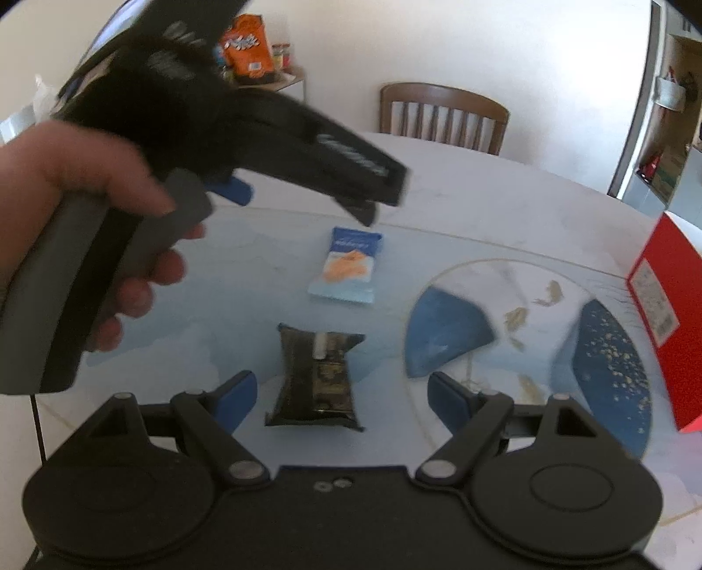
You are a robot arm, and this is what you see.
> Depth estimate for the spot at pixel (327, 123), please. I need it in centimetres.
Approx. 11.2 cm
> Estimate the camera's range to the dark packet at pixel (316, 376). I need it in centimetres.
Approx. 18.1 cm
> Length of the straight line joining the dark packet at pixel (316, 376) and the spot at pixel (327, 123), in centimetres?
Approx. 13.1 cm
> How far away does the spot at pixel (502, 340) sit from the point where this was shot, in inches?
Approx. 9.3 in
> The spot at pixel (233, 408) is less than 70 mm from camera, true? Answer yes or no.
No
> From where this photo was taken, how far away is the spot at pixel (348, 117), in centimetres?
Approx. 110.1 cm
